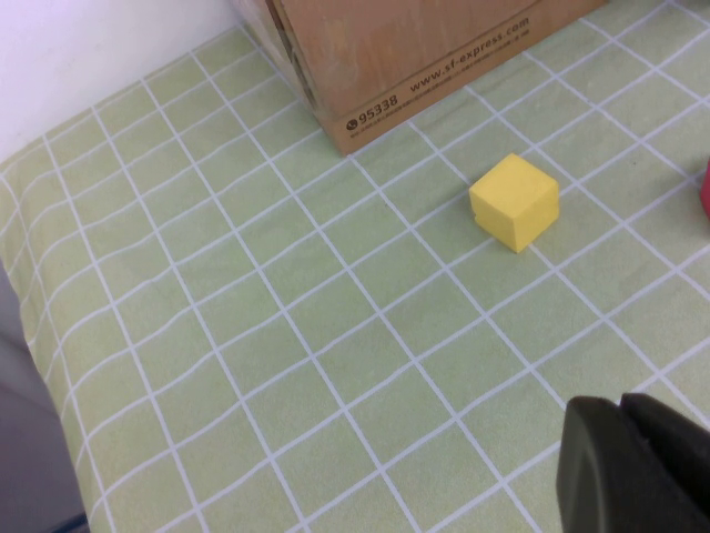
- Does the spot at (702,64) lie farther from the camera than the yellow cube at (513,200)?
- yes
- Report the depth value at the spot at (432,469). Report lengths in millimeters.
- 349 millimeters
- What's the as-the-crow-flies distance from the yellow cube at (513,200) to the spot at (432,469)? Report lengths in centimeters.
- 15.5 centimeters
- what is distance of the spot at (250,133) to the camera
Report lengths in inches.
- 20.4 inches
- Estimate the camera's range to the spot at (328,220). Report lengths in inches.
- 17.9 inches
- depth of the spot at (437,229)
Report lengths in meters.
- 0.427 meters
